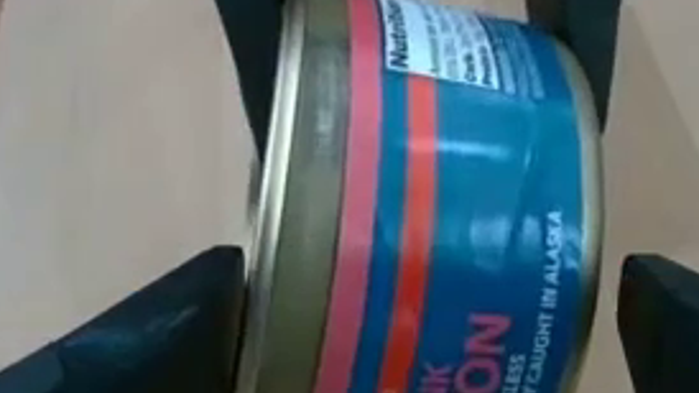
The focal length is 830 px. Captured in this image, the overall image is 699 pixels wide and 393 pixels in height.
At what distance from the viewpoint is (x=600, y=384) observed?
206 mm

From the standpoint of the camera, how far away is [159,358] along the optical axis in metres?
0.074

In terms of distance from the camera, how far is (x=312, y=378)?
0.104 m

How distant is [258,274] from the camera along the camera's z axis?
0.102 m

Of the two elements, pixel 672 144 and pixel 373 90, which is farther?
pixel 672 144

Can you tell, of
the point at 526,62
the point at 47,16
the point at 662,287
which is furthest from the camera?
the point at 47,16

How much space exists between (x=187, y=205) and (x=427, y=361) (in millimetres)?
163

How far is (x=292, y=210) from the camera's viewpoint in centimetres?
10.2

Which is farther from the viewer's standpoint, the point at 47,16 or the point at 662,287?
the point at 47,16

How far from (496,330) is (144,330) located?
48 millimetres

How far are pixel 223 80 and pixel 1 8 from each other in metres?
0.110

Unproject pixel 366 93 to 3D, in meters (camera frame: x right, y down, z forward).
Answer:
(0.002, -0.013, 0.105)

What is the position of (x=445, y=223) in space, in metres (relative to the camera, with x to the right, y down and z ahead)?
(0.012, 0.003, 0.105)

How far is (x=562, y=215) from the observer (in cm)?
10.9

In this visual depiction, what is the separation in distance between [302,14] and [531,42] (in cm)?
3.5

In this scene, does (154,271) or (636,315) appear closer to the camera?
(636,315)

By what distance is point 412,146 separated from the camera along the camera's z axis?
0.105m

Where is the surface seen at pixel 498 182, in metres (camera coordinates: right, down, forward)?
(0.019, -0.002, 0.107)

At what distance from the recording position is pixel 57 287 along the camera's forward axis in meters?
0.249

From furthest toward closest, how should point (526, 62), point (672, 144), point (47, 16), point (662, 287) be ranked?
1. point (47, 16)
2. point (672, 144)
3. point (526, 62)
4. point (662, 287)

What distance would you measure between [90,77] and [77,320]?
0.096 m

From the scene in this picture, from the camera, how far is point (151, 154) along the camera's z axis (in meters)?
0.271

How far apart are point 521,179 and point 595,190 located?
0.011 meters
